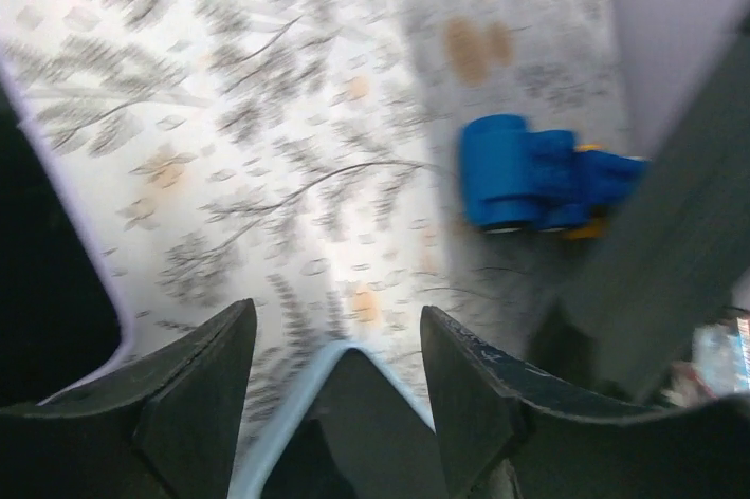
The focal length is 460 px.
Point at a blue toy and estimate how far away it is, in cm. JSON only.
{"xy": [540, 185], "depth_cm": 22.1}
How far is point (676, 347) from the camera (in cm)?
16.4
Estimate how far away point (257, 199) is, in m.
0.166
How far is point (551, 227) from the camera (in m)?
0.253
